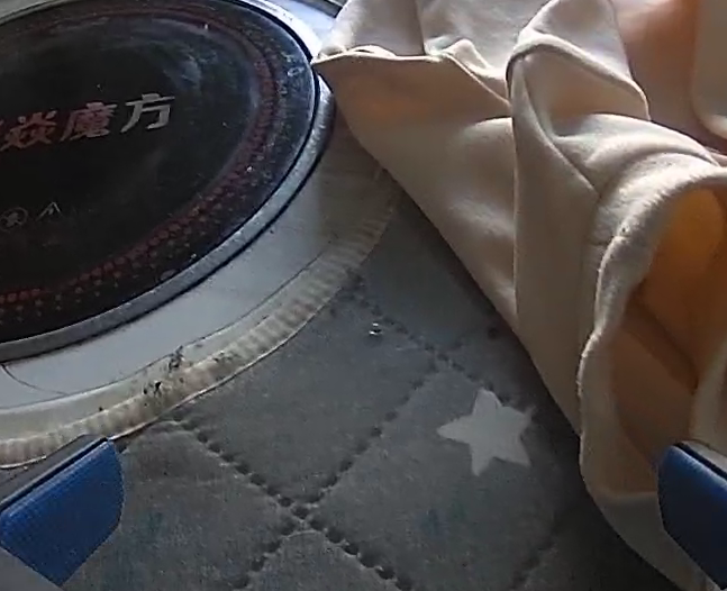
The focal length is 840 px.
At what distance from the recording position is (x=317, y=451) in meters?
0.210

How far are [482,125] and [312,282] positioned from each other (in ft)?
0.236

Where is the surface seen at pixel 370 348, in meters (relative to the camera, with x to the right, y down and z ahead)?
(0.002, 0.015, 0.231)

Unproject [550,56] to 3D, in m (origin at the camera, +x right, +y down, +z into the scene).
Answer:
(0.053, -0.067, 0.226)

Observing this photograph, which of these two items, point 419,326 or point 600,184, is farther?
point 419,326

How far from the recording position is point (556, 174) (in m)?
0.208

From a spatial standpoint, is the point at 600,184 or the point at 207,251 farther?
the point at 207,251

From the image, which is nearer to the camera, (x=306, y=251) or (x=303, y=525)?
(x=303, y=525)

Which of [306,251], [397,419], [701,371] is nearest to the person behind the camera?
[701,371]

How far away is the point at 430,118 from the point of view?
26.6 cm

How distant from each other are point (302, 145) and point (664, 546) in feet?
0.629

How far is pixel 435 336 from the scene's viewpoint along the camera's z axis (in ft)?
0.763

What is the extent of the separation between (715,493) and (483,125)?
167mm

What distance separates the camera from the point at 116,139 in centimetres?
31.3

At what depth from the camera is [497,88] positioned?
0.865 ft

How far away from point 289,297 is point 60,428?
0.077 metres

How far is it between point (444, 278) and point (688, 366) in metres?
0.082

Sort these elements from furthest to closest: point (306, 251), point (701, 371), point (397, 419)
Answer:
point (306, 251), point (397, 419), point (701, 371)

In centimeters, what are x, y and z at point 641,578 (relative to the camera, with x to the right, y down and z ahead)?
(6.3, 6.6, 17.8)

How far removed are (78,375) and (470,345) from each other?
0.114m

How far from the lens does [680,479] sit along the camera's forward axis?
123mm

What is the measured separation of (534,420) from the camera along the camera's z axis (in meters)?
0.211

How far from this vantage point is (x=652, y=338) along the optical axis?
18.7cm
